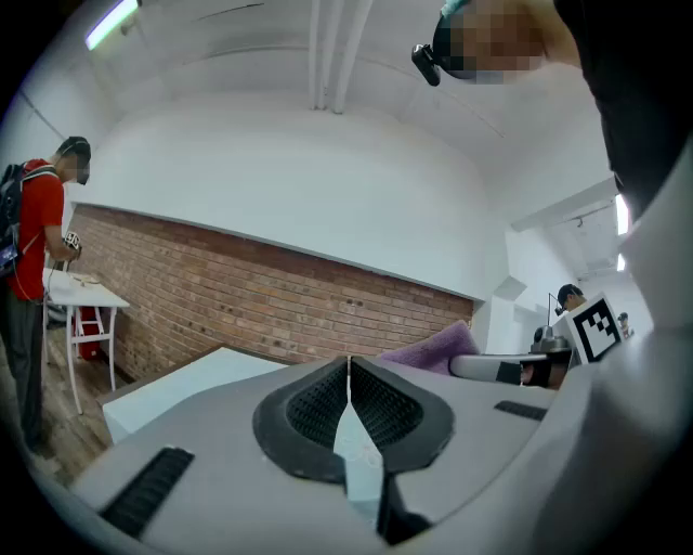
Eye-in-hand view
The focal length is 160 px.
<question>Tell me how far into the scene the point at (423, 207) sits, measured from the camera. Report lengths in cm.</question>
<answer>114.6 cm from the camera.</answer>
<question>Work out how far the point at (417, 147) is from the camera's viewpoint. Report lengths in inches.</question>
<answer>50.7 in from the camera.</answer>
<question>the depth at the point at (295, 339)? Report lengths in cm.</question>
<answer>It's roughly 93.2 cm from the lens.</answer>
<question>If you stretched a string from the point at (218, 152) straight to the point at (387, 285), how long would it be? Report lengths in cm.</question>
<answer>Estimated: 163.5 cm.</answer>
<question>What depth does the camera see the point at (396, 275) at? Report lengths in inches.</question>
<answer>That's 40.7 in.</answer>
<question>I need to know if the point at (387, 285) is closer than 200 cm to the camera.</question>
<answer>yep</answer>
